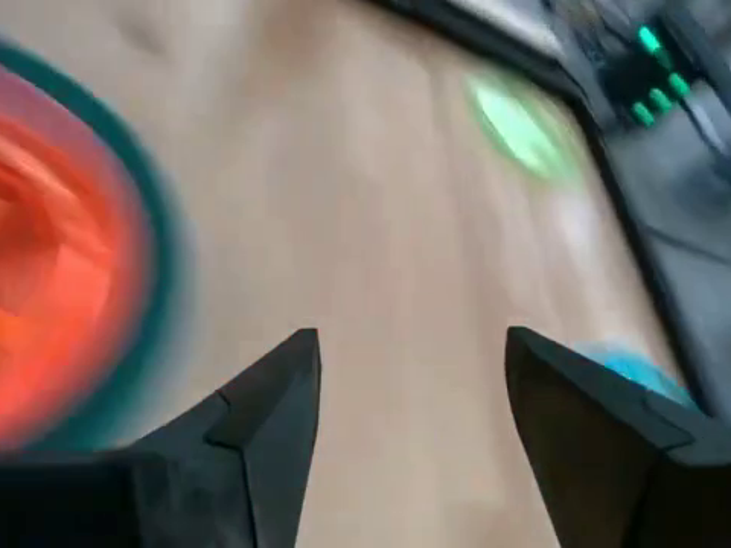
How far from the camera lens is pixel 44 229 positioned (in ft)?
0.724

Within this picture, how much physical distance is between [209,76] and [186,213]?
0.136 meters

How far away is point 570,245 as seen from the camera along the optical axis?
49.8 cm

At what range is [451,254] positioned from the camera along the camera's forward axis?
399 mm

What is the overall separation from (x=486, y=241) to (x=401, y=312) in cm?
13.6

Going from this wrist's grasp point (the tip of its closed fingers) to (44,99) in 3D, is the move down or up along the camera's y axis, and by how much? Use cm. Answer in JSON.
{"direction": "up", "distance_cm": 10.4}

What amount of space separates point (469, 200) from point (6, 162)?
0.349 meters

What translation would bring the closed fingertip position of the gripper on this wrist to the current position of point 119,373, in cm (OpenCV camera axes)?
(-11.2, 2.3, 9.5)

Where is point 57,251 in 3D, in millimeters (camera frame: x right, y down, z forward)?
(-138, -10, 218)

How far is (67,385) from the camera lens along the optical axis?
19.1 centimetres

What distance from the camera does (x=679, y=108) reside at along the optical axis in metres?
3.167

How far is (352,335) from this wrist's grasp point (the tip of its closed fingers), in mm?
201

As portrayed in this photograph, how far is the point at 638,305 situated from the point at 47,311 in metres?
0.506

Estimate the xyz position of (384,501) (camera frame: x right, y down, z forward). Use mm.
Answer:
(10, 120, 260)

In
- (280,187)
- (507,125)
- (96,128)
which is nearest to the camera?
(96,128)

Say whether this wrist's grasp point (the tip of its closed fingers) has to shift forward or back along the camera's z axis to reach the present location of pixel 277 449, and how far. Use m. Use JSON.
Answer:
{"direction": "back", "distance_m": 0.036}

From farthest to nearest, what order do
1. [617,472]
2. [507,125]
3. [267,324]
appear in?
1. [507,125]
2. [267,324]
3. [617,472]

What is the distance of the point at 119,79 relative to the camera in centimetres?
32.7

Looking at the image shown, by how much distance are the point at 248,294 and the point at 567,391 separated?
232 mm

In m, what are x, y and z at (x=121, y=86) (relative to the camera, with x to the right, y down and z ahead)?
(-0.163, -0.125, 0.326)

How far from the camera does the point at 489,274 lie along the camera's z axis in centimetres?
40.9

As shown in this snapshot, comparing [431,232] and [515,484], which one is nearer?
[515,484]

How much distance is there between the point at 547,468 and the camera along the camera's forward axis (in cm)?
8.6

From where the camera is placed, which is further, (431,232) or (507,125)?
(507,125)

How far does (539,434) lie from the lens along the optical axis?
0.088m

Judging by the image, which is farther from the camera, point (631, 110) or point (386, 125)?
point (631, 110)

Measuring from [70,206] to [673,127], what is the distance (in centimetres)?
378.9
